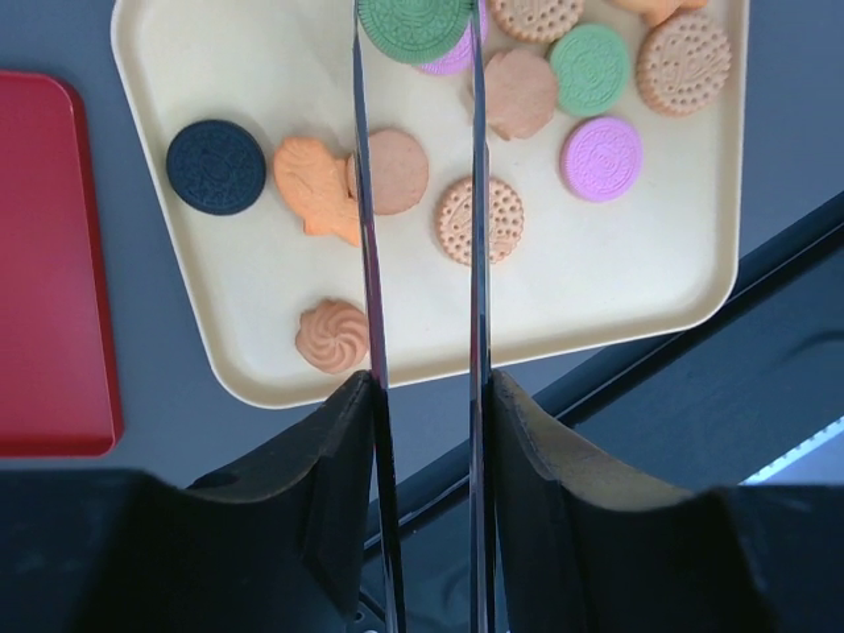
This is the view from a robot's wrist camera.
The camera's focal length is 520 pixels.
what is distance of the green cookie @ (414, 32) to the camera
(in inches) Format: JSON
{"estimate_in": 6.6}

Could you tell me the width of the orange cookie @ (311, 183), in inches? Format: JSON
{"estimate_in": 1.2}

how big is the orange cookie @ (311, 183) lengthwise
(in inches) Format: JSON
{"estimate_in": 1.9}

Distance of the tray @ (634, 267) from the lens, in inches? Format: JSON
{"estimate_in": 12.1}

